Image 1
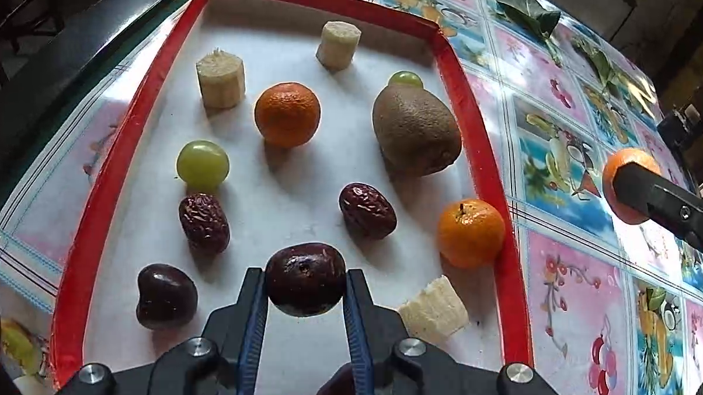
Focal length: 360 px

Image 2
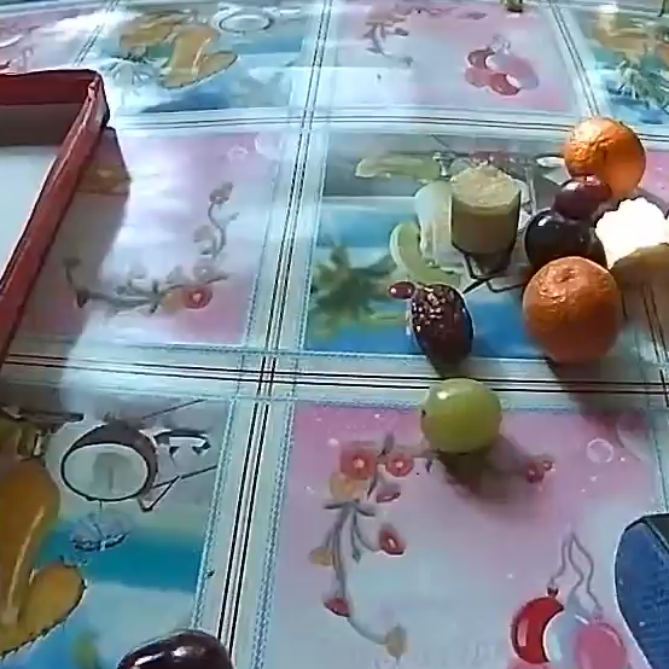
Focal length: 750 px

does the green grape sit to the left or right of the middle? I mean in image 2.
right
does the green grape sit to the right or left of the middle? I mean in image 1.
left
